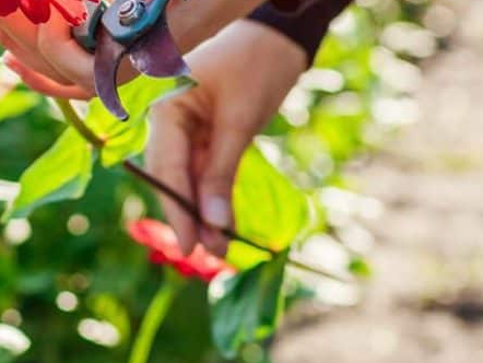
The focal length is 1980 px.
- Estimate the camera's range to the flower stem at column 177, row 196.
- That's 1.30 metres.
- Range to the surface at column 286, row 207?
- Somewhere near 1.38 metres.
- What's the spatial distance between the flower stem at column 177, row 196 and the surface at column 286, row 207?
- Straight line: 0.11 metres.
- Need depth of the surface at column 219, row 185 from the camera.
- I'd say 1.32 metres.
- What's the distance from my viewpoint to the surface at column 97, row 68?
- About 1.05 metres.
- camera to the surface at column 248, row 46 distance pls
- I'd say 1.32 metres.
